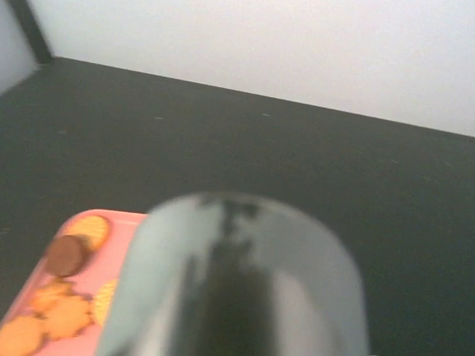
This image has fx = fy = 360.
Input: Straight-line distance, the dark brown cookie at (67, 251) to the orange cookie at (19, 335)? A rough figure will do.
Output: Roughly 8 centimetres.
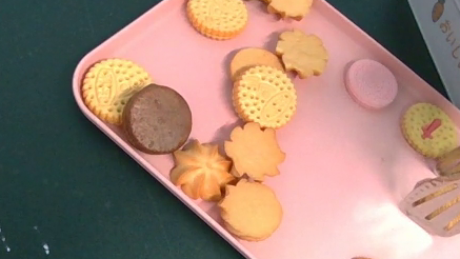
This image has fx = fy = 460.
Input: Straight-line distance, the pink tray at (353, 167) to the orange cookie at (253, 151)? A rough figure will do.
Output: Roughly 8 centimetres.
